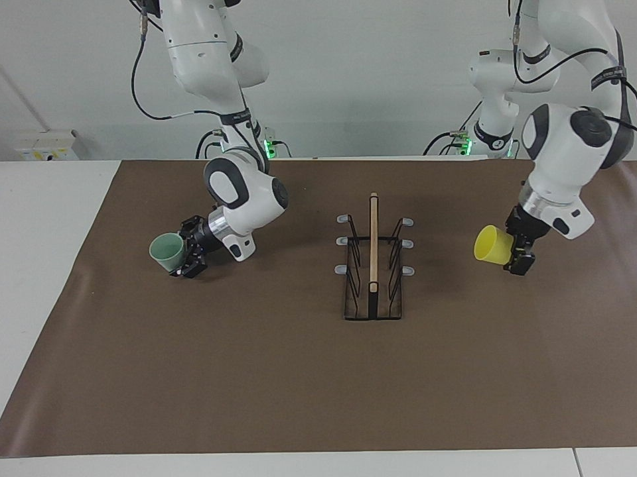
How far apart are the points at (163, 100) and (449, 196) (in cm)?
135.1
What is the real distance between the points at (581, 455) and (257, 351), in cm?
68.7
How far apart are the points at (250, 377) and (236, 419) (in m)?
0.083
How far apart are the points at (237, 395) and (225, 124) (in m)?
0.587
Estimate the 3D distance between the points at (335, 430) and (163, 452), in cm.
32.8
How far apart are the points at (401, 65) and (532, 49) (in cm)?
73.4
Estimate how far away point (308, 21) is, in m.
1.511
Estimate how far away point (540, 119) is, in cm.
69.3
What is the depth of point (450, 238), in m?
1.081
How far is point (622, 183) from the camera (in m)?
1.207
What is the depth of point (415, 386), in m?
0.858
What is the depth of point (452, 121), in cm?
191.3
